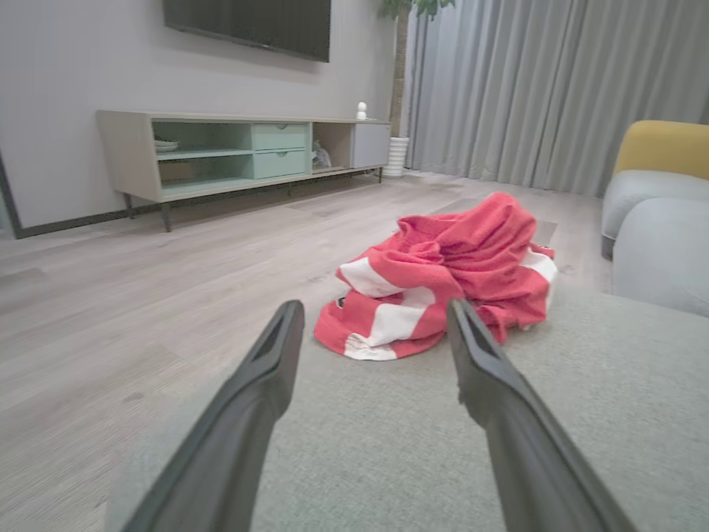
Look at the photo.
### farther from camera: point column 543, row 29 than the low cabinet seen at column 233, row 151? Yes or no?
Yes

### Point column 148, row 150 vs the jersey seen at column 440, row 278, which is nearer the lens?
jersey seen at column 440, row 278

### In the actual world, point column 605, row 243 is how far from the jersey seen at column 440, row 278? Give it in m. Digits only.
1.78

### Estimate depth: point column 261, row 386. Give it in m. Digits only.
0.08

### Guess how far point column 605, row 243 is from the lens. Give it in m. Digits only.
1.66

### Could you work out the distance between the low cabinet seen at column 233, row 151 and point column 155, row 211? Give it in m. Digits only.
0.55

